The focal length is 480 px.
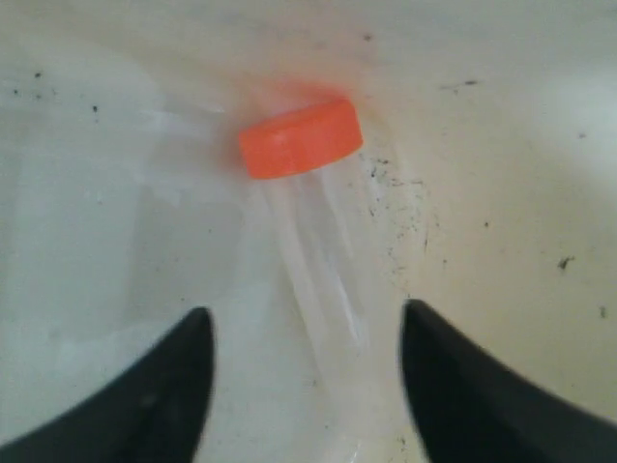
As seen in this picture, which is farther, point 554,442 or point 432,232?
point 432,232

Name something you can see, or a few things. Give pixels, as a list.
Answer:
- clear tube (317, 261)

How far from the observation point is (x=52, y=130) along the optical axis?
0.123 metres

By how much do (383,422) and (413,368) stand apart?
0.081m

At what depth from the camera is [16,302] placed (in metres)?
0.128

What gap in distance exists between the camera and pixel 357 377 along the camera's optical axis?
6.99 inches

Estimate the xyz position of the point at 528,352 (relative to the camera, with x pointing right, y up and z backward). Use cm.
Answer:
(5.9, -3.2, -13.0)

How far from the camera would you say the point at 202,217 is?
0.469 ft

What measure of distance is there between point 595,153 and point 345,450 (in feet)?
0.443

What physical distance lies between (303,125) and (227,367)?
0.270ft

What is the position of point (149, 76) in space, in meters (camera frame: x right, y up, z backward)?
(-0.043, 0.041, -0.127)

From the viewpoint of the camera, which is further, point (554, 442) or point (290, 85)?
point (290, 85)

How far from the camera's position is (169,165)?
0.136 m

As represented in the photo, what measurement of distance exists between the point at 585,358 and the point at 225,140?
11.0 cm

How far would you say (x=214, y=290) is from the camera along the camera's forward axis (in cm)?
14.9

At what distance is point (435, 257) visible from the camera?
162 millimetres

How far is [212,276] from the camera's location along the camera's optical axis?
0.148 m
